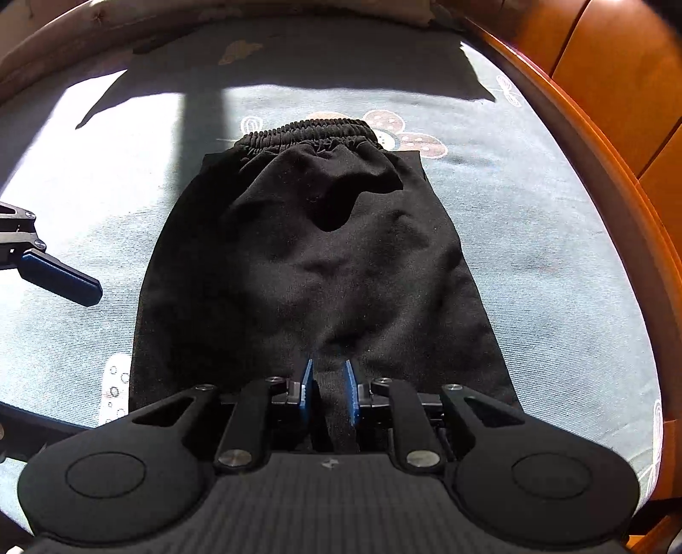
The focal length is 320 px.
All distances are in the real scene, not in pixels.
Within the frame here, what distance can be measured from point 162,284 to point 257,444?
0.138 m

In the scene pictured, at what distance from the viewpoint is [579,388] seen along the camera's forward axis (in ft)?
0.632

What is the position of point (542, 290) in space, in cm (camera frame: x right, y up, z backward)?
(18.1, 0.2, -23.2)

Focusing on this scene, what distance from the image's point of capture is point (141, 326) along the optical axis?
0.500ft

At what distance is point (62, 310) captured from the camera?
20.9 centimetres

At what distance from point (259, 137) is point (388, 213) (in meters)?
0.134

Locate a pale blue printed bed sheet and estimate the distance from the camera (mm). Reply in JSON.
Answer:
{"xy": [533, 256], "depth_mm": 249}

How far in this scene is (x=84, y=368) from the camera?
190mm

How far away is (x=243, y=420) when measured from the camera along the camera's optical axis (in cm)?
6.9

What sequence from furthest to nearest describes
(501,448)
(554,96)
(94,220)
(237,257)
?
(554,96) → (94,220) → (237,257) → (501,448)

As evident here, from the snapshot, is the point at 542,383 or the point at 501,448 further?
the point at 542,383

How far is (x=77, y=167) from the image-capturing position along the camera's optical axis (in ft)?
0.963

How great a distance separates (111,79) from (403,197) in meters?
0.663

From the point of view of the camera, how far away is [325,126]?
0.243 metres

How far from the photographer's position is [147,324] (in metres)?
0.154

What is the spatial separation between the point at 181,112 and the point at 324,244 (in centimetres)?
33.1

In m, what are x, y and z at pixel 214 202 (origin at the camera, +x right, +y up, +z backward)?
(-0.081, 0.063, -0.202)

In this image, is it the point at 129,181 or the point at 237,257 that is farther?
the point at 129,181

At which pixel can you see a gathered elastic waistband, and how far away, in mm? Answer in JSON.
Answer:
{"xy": [313, 133], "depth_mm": 239}
